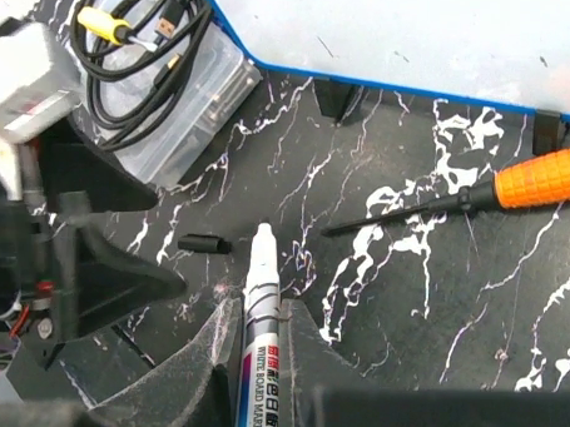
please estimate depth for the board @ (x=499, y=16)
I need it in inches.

approximately 10.3 inches

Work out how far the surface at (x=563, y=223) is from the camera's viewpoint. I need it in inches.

approximately 11.8 inches

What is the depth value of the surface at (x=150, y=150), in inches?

approximately 17.3 inches

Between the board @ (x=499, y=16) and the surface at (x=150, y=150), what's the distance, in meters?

approximately 0.278 meters

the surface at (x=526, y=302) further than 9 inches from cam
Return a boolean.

true

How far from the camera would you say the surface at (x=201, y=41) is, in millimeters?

approximately 420 millimeters

